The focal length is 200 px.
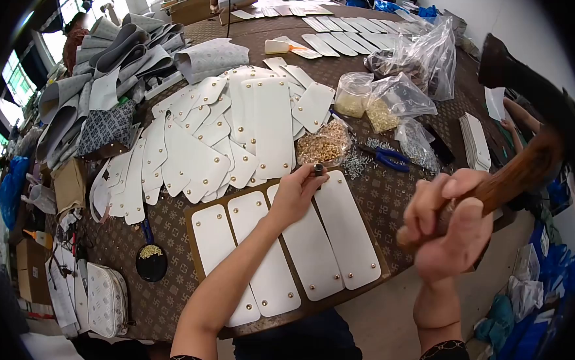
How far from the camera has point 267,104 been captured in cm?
44.7

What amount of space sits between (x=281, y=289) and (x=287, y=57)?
845mm

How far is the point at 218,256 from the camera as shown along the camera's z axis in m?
0.391

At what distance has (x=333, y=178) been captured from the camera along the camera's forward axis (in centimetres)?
46.7

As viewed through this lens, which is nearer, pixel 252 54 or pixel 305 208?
pixel 305 208

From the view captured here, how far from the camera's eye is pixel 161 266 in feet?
1.252

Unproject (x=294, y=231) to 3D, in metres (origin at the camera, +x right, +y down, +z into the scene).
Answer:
(0.015, 0.108, 0.417)

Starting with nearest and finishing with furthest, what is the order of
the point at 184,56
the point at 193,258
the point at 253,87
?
1. the point at 193,258
2. the point at 253,87
3. the point at 184,56

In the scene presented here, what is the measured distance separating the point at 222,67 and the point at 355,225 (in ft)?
2.272

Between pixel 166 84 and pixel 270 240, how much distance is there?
762 mm

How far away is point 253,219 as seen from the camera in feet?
1.414

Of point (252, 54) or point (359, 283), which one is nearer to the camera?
point (359, 283)

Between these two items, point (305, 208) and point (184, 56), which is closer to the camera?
point (305, 208)

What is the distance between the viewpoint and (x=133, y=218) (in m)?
0.423

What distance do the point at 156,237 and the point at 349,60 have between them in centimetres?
96.4

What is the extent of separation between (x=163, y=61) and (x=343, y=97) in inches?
29.97

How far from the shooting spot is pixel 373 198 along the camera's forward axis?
459mm

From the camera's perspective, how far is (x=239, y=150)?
0.439 metres

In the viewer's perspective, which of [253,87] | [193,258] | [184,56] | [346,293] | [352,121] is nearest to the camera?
[346,293]

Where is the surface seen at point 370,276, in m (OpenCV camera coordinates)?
(0.175, 0.202, 0.359)

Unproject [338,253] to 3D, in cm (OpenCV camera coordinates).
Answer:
(10.6, 15.2, 38.6)

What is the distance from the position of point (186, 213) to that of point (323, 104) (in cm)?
47.1

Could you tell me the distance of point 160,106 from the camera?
61.2 cm
